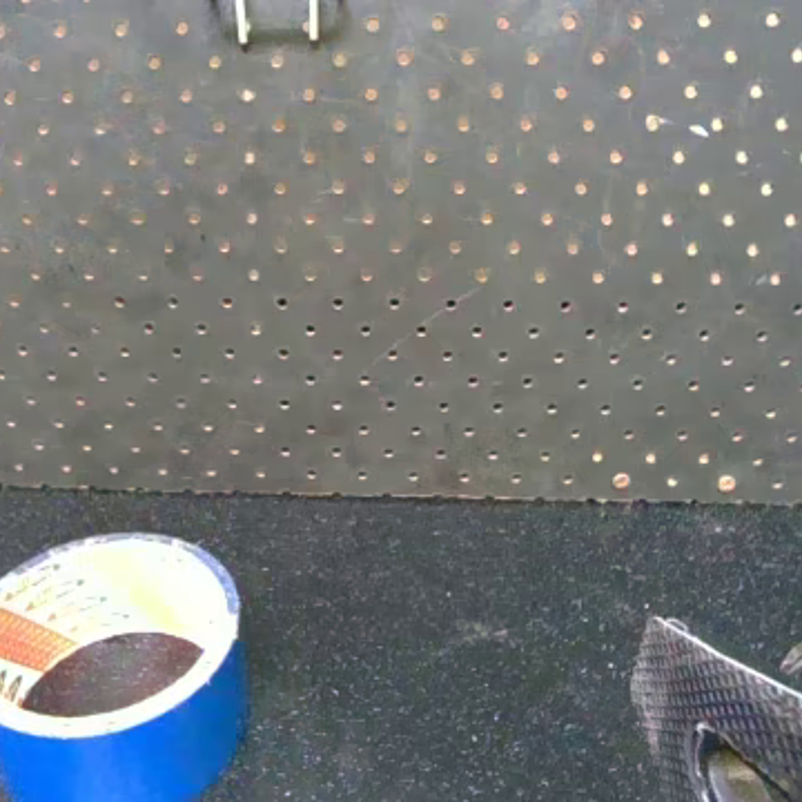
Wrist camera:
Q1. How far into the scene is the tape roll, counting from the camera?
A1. 29.6cm

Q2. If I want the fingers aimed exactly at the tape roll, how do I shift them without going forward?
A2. 8.5cm left / 15.3cm down

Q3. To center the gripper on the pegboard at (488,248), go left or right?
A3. Right

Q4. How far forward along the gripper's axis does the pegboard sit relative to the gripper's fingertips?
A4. 24.5cm

